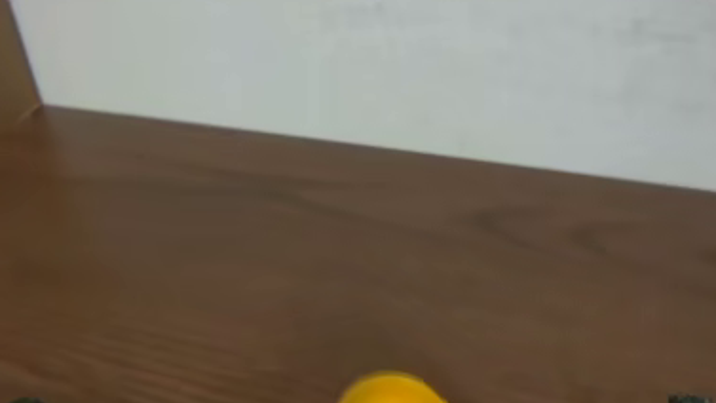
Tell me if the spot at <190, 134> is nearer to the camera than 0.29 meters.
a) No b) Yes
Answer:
a) No
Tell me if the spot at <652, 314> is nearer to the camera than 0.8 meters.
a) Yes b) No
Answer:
a) Yes
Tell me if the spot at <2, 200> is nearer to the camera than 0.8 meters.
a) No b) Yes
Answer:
b) Yes
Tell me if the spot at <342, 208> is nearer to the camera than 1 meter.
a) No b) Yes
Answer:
b) Yes
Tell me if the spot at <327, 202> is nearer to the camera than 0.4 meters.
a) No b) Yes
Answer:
a) No
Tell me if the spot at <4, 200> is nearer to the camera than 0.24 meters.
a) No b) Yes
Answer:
a) No
